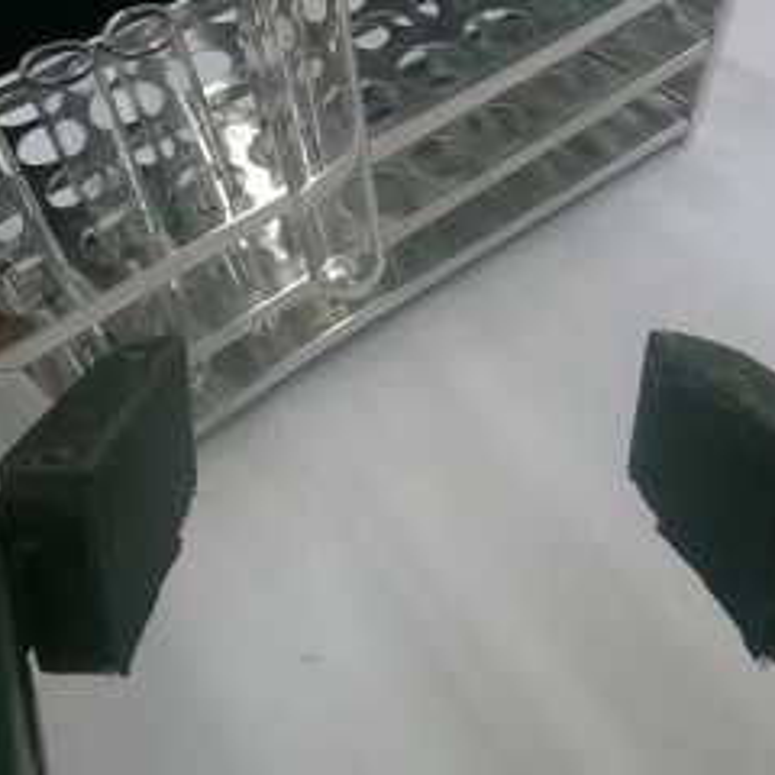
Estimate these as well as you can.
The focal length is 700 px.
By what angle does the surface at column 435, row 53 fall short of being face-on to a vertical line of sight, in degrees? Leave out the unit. 2
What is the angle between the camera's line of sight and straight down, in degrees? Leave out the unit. 34
